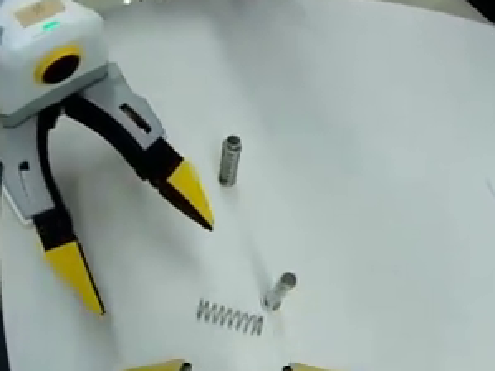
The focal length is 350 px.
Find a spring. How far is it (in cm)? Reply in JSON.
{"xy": [212, 313], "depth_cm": 26.8}
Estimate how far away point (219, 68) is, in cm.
40.9
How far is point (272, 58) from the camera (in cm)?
43.1
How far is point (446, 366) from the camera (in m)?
0.259
